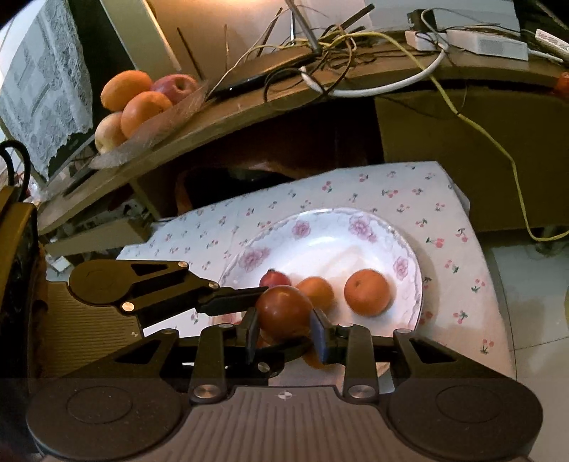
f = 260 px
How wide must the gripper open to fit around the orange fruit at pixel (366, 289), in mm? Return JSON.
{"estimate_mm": 33}
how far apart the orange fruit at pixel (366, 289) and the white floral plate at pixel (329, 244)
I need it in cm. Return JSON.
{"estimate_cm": 8.0}
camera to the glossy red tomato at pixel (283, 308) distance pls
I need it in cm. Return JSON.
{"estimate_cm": 13.6}
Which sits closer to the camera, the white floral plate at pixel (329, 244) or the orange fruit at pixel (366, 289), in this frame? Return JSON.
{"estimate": "orange fruit"}
